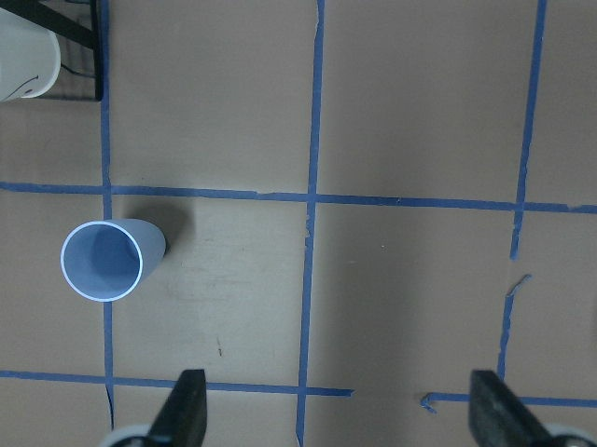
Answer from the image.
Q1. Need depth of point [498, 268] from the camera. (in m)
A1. 0.508 m

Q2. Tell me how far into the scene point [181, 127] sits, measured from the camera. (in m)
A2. 0.494 m

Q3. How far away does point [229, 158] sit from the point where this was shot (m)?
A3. 0.498 m

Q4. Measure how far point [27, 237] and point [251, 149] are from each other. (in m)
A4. 0.288 m

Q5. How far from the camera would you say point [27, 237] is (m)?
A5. 0.514 m

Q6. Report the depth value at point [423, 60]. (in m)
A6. 0.479 m

